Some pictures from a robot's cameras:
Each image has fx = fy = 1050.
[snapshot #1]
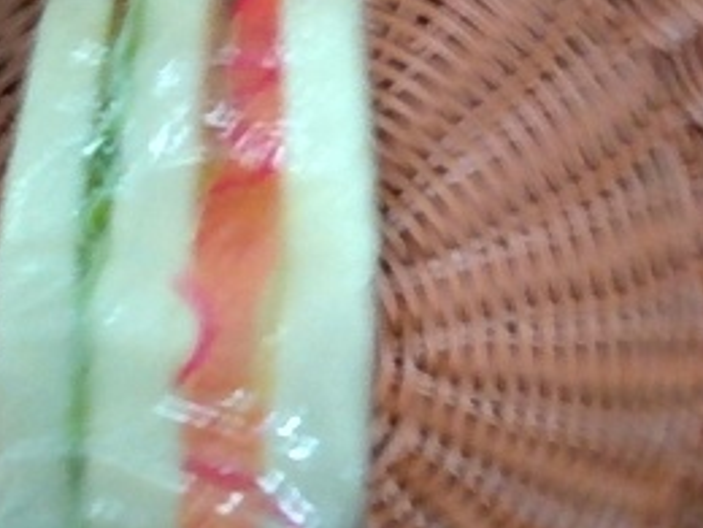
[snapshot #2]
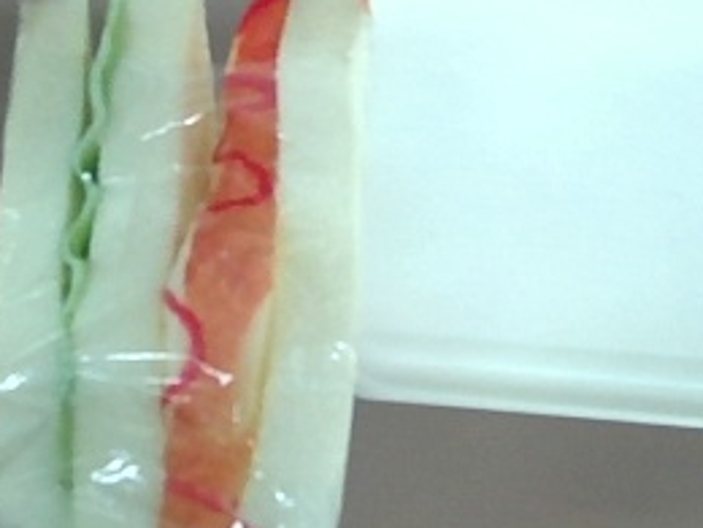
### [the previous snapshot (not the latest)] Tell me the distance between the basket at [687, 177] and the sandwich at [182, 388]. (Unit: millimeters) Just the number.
141

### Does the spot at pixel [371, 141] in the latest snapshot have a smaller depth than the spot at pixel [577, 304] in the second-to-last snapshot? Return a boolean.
False

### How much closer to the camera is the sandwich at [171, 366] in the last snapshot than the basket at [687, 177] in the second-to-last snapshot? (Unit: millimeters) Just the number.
100

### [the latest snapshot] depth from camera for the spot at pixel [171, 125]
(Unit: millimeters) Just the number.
146

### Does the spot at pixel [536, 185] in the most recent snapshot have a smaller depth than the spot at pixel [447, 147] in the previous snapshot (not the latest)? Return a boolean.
False

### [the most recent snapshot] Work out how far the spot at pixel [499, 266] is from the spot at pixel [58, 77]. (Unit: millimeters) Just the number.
205

